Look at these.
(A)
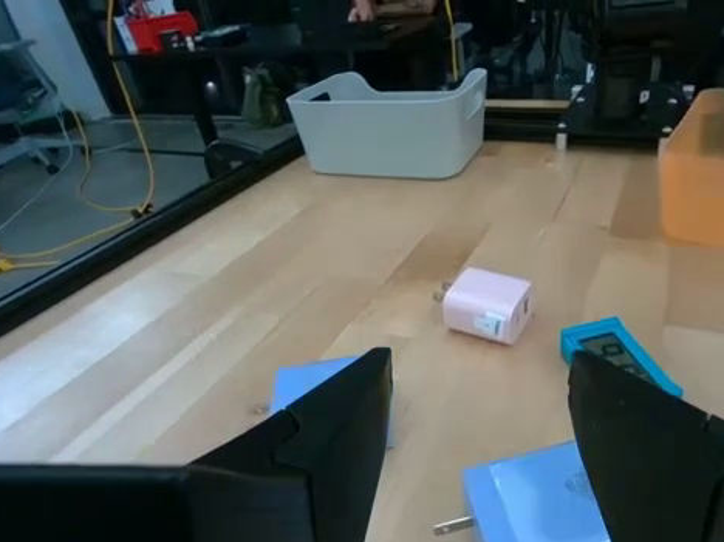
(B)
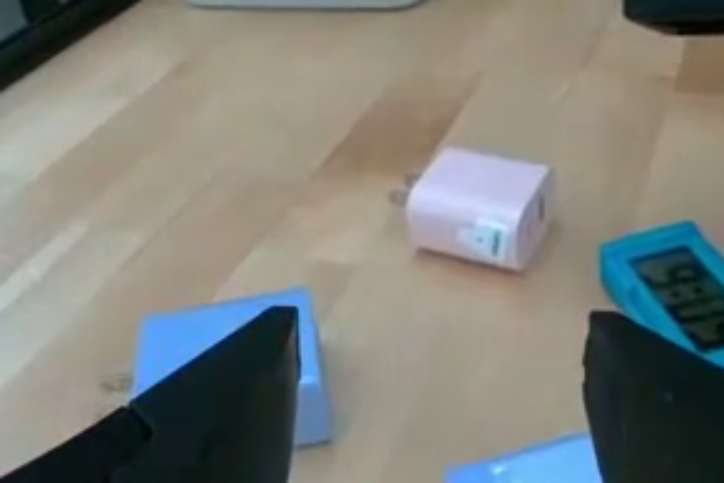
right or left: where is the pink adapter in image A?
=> right
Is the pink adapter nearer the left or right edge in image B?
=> right
